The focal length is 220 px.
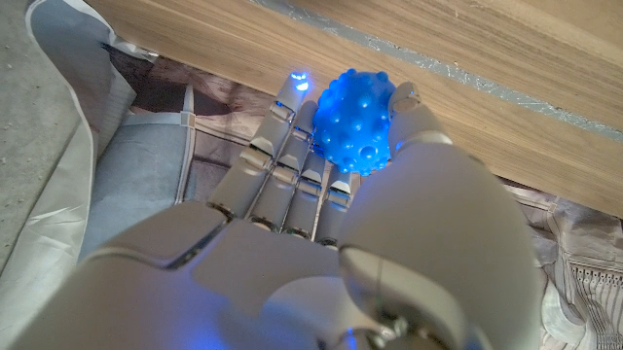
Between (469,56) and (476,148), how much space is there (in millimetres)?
262

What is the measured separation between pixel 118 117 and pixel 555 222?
3.481ft

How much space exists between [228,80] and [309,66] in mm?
236

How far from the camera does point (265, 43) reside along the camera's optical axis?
29.5 cm

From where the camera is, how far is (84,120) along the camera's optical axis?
13.00 inches

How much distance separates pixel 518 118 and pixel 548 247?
1.606ft

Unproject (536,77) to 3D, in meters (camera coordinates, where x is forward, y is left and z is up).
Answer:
(0.213, -0.217, 0.095)

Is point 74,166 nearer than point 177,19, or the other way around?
point 177,19

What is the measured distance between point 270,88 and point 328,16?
24.8 centimetres

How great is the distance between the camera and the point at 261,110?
464 mm

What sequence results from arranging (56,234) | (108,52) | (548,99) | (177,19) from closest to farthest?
(548,99), (177,19), (56,234), (108,52)

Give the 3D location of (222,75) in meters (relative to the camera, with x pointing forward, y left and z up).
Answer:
(0.448, 0.191, 0.204)

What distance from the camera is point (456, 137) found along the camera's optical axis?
0.401m

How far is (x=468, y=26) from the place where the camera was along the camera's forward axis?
18.5cm

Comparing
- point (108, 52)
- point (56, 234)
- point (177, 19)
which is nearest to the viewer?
point (177, 19)

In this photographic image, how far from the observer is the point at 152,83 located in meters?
0.437

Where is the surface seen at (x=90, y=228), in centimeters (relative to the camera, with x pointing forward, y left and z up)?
(37.7, 39.0, -7.4)

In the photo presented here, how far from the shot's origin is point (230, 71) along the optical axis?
42.1 centimetres

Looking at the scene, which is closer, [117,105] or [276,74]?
[276,74]

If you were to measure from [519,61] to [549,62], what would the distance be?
2.1 centimetres

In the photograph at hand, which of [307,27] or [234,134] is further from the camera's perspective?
[234,134]

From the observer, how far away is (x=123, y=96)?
44.1 centimetres

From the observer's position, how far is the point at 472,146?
41.5 centimetres
